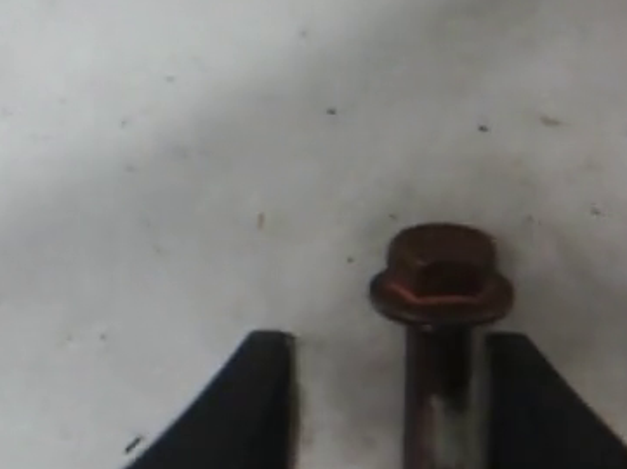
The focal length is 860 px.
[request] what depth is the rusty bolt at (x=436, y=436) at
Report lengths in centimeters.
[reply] roughly 12.9 cm
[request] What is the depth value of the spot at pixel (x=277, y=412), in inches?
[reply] roughly 3.9 in
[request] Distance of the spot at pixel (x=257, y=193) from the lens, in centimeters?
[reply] roughly 12.8 cm
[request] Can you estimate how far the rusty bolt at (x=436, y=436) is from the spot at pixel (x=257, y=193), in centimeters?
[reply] roughly 4.4 cm
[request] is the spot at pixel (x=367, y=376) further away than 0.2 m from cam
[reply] no
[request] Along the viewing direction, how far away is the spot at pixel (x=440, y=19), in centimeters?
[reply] roughly 12.1 cm
